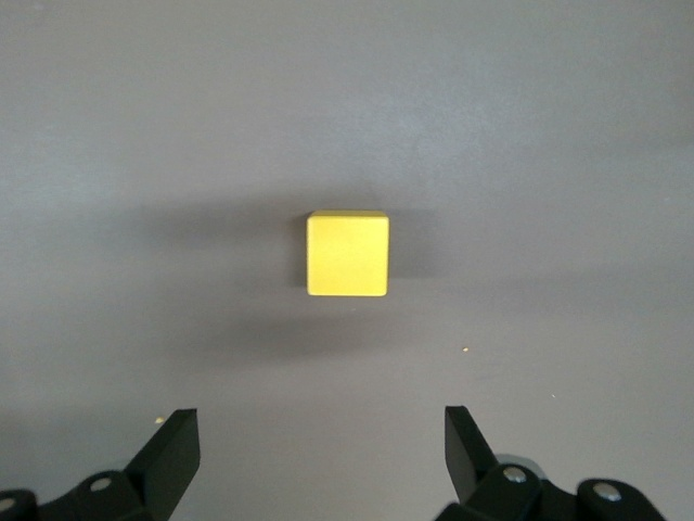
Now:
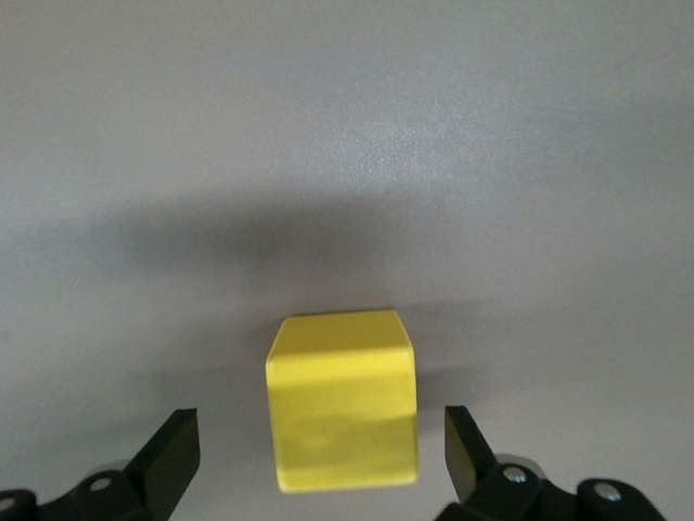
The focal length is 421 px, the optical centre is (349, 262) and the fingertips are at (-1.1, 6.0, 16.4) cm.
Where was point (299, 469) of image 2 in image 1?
[321, 281]
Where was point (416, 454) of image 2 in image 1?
[386, 278]
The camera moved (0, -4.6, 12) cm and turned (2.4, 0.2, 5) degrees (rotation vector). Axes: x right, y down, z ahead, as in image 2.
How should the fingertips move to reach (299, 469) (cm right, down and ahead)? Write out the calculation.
Same point in image 1: (321, 281)
Lens distortion: small
With the camera's turn undone = (321, 281) rotated by (-2.4, -0.2, -5) degrees = (322, 301)
Disparity in y = 301 - 469 = -168 px
Pixels from centre = 301 - 262 = 39 px
Depth = (focal length * move down - pixels from centre * move ahead) / disparity = (421 * (-4.6) - 39 * 12) / (-168) = (-1936.6 - 468) / (-168) = -2404.6 / (-168) = 14.3 cm
Right of the camera = (x - centre x) * depth / focal length = (299 - 349) * 14.3 / 421 = -1.7 cm
Down from the camera = (y - centre y) * depth / focal length = (469 - 262) * 14.3 / 421 = 7.0 cm
From the fingertips = (right, down, depth) - fingertips = (-1.7, 7.0, 14.3) - (-1.1, 6.0, 16.4) = (-0.6, 1.0, -2.1) cm
Would closing now pinch that exact spot? yes
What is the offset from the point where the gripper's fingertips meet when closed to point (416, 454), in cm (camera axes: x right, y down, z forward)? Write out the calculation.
Same point in image 1: (386, 278)
Lens distortion: small
With the camera's turn undone = (386, 278) rotated by (-2.4, -0.2, -5) degrees = (387, 292)
Disparity in y = 292 - 454 = -162 px
Pixels from centre = 292 - 262 = 30 px
Depth = (focal length * move down - pixels from centre * move ahead) / disparity = (421 * (-4.6) - 30 * 12) / (-162) = (-1936.6 - 360) / (-162) = -2296.6 / (-162) = 14.2 cm
Right of the camera = (x - centre x) * depth / focal length = (416 - 349) * 14.2 / 421 = 2.3 cm
Down from the camera = (y - centre y) * depth / focal length = (454 - 262) * 14.2 / 421 = 6.5 cm
From the fingertips = (right, down, depth) - fingertips = (2.3, 6.5, 14.2) - (-1.1, 6.0, 16.4) = (3.4, 0.5, -2.2) cm
Would closing now pinch that exact spot? maybe
